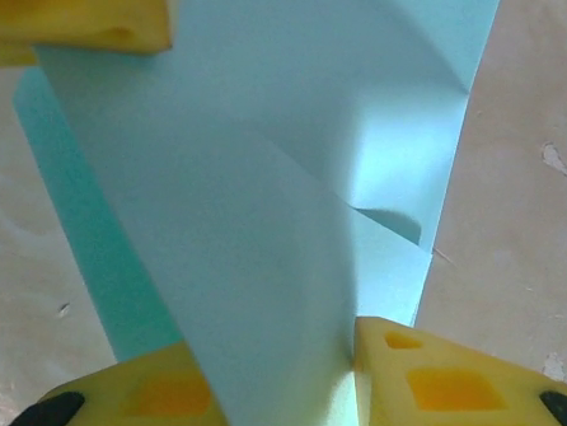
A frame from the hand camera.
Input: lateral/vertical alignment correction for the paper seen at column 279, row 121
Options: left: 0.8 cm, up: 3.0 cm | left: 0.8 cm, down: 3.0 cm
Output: left: 0.8 cm, up: 3.0 cm
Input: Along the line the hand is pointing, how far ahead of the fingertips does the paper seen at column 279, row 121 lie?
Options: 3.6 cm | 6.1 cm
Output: 3.6 cm
